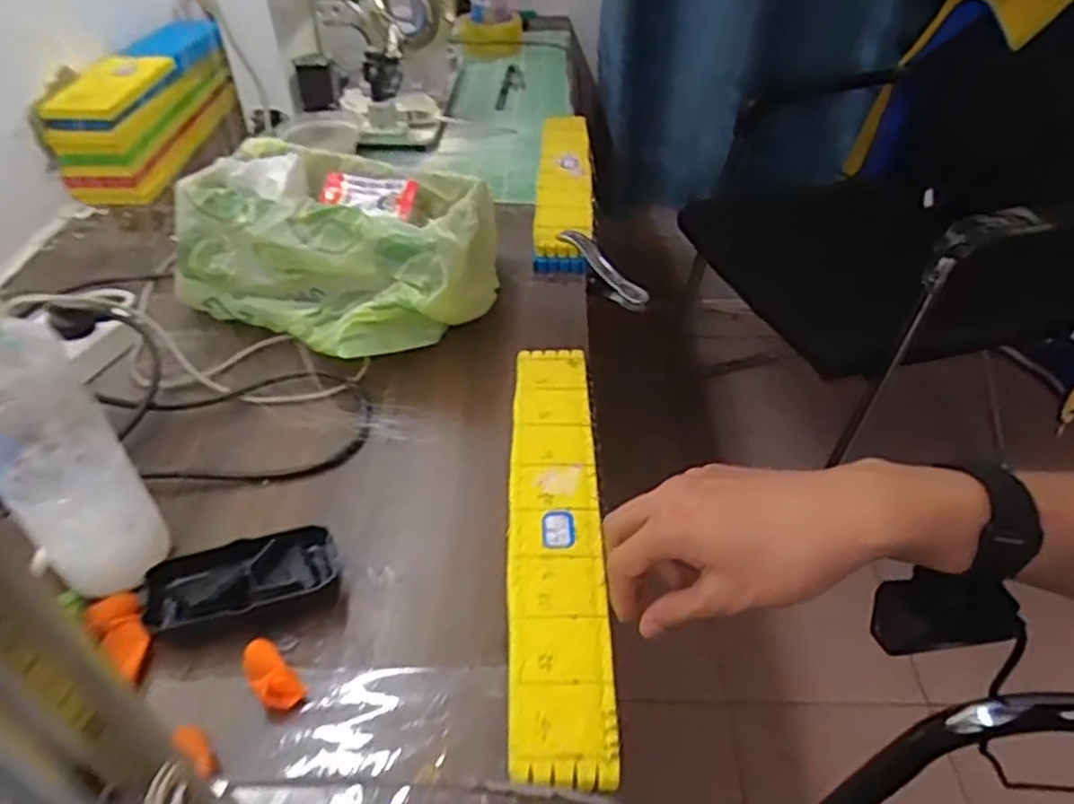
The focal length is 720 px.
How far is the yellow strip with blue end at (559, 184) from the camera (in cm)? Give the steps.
Opposite edges: (563, 116), (563, 271)
Real span ≈ 18.4 cm
Span in the image = 271 - 116 = 155 px
Distance from the camera = focal length · real span / span in the image = 720 · 18.4 / 155 = 85.5 cm
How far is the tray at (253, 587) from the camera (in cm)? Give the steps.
Opposite edges: (144, 608), (336, 547)
Real span ≈ 12.4 cm
Span in the image = √((336 - 144)² + (608 - 547)²) = 201 px
Distance from the camera = focal length · real span / span in the image = 720 · 12.4 / 201 = 44.4 cm
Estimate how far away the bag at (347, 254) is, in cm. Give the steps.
Opposite edges: (174, 221), (499, 287)
Real span ≈ 30.1 cm
Span in the image = √((499 - 174)² + (287 - 221)²) = 332 px
Distance from the camera = focal length · real span / span in the image = 720 · 30.1 / 332 = 65.3 cm
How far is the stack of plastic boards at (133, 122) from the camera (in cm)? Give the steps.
Opposite edges: (55, 167), (229, 68)
Real span ≈ 25.3 cm
Span in the image = √((229 - 55)² + (167 - 68)²) = 200 px
Distance from the camera = focal length · real span / span in the image = 720 · 25.3 / 200 = 91.1 cm
